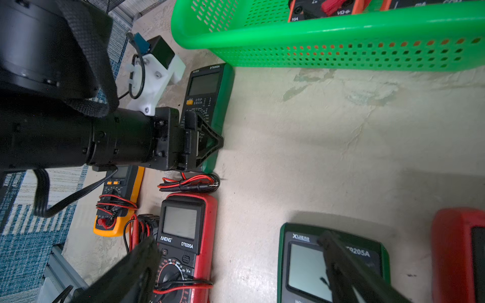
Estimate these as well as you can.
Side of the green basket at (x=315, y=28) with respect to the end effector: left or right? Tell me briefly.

Right, no doubt.

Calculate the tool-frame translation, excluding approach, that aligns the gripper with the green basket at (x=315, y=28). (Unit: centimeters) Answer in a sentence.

In the tool frame, pointing the fingers straight at the green basket at (x=315, y=28) calls for a shift of 5.7 centimetres right and 10.7 centimetres up.

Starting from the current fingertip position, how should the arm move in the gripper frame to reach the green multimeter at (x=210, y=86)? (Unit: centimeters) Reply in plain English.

5.0 centimetres left, 4.9 centimetres up and 23.2 centimetres forward to reach the green multimeter at (x=210, y=86).

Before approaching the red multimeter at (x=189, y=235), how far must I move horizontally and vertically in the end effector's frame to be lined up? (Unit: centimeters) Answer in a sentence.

The alignment correction needed for the red multimeter at (x=189, y=235) in the gripper frame is 6.7 centimetres left and 10.6 centimetres down.

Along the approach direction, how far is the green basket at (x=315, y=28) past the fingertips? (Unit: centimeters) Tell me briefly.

9.3 centimetres in the pointing direction.

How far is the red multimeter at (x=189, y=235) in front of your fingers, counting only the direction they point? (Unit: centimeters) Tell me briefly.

9.0 centimetres from the fingertips.

